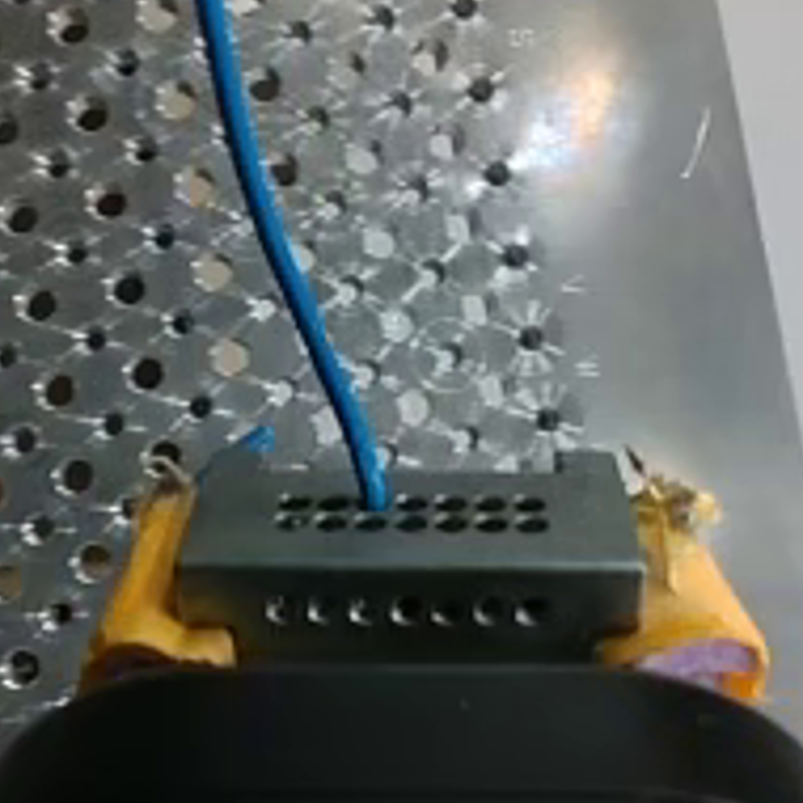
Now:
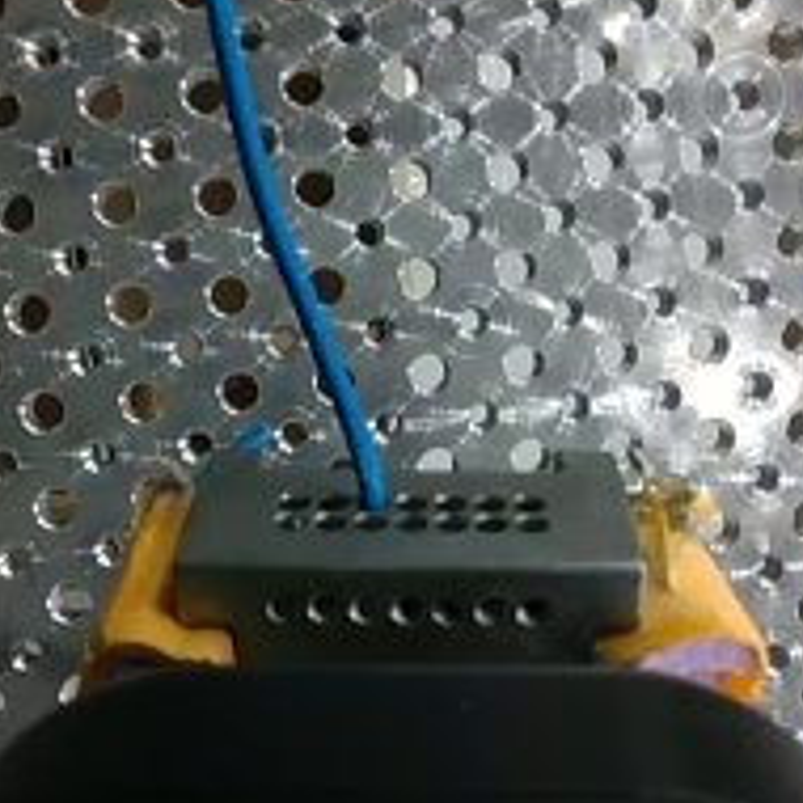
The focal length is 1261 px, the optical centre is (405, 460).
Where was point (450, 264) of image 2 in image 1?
hidden
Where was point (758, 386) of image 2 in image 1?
hidden
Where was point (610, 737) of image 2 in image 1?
on the gripper
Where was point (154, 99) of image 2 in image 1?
out of view
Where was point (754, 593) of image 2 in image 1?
hidden
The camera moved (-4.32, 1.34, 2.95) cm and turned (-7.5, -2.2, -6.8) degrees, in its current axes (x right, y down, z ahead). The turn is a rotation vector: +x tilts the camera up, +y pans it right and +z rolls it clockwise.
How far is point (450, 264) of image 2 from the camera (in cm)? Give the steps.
Match in image 1: hidden, so can't triangulate
Estimated depth ~ 26.2 cm
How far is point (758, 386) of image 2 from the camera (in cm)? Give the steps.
Match in image 1: hidden, so can't triangulate
Estimated depth ~ 27.3 cm
